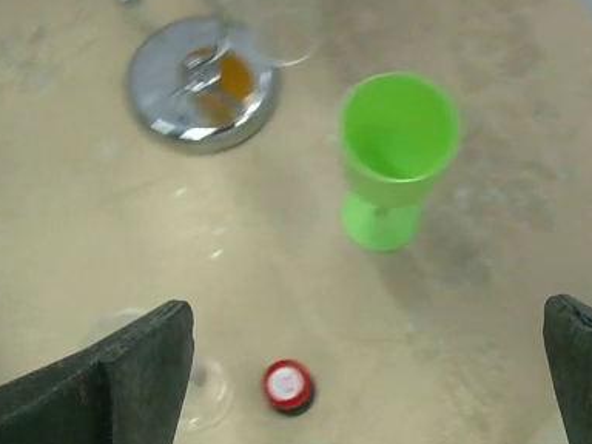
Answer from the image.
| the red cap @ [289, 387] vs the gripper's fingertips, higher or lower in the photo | Lower |
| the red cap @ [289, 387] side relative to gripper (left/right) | Left |
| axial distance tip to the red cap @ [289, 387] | 4.4 inches |
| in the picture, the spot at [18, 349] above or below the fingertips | Below |
